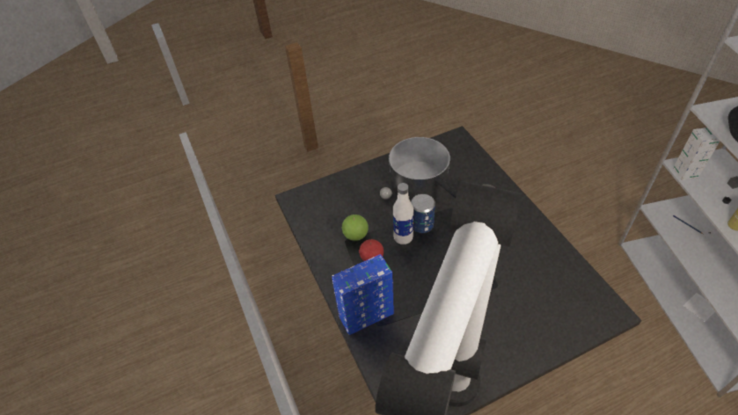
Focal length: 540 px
Q: Say which is nearer to the lens: the spot at (x=303, y=314) or the spot at (x=554, y=239).
a. the spot at (x=554, y=239)
b. the spot at (x=303, y=314)
A: a. the spot at (x=554, y=239)
Q: distance the box @ (x=364, y=294) and the spot at (x=396, y=214)
a. 0.18 metres
b. 0.30 metres
A: b. 0.30 metres
Q: The bottle @ (x=403, y=216) and the spot at (x=474, y=351): which is further from the camera?
a. the spot at (x=474, y=351)
b. the bottle @ (x=403, y=216)
A: b. the bottle @ (x=403, y=216)
Q: Camera distance of the box @ (x=364, y=294)?
a. 0.96 metres
b. 1.37 metres
A: b. 1.37 metres
